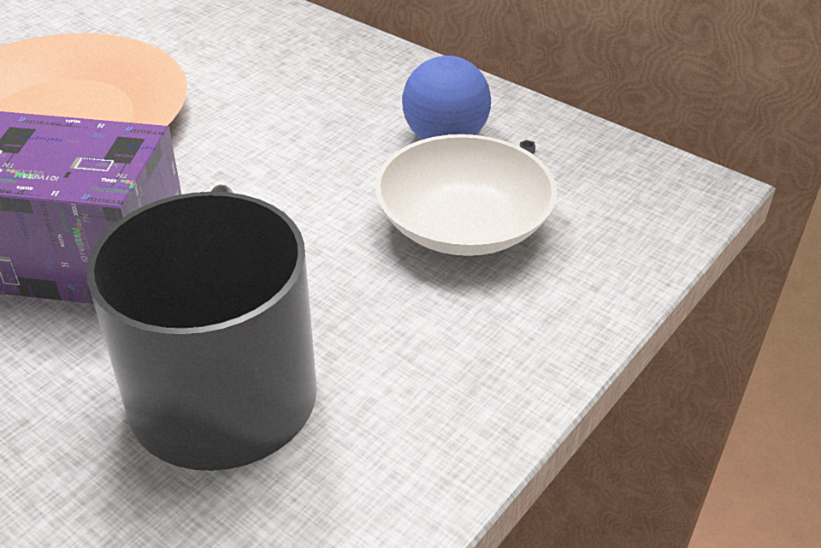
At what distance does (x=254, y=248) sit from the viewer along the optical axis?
1.497 ft

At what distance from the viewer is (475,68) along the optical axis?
0.597 metres

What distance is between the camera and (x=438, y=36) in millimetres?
791

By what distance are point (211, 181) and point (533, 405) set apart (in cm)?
25.4

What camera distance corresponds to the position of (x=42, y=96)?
0.657 metres

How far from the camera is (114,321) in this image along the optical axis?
38.3 cm

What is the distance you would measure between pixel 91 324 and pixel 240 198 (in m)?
0.125

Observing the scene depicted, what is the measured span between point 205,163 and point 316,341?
6.89 inches

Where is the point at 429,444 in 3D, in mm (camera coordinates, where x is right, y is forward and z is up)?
(9, 445, -79)

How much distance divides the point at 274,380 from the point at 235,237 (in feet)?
0.261

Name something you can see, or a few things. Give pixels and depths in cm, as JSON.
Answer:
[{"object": "mug", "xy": [215, 369], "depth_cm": 39.0}]

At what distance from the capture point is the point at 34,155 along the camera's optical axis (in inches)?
19.43

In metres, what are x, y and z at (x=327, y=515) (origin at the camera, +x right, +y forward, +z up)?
(-0.036, 0.417, -0.104)

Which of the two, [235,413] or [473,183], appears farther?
[473,183]

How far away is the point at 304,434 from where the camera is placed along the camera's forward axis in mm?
449

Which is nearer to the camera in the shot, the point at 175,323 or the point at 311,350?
the point at 311,350

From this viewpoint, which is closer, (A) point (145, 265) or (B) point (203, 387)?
(B) point (203, 387)

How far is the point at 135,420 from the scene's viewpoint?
43.1 cm
